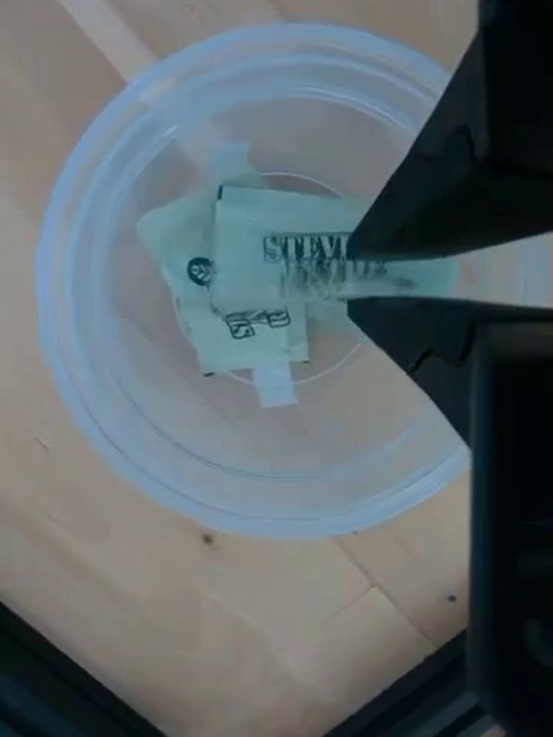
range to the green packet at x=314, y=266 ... 11 centimeters
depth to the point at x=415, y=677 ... 19 centimeters
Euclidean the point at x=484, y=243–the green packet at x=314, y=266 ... 4 centimeters
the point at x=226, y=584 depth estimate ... 18 centimeters
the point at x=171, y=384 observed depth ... 16 centimeters
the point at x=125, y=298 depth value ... 15 centimeters
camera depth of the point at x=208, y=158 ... 14 centimeters
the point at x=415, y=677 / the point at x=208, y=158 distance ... 20 centimeters
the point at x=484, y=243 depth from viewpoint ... 8 centimeters
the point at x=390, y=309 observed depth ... 8 centimeters
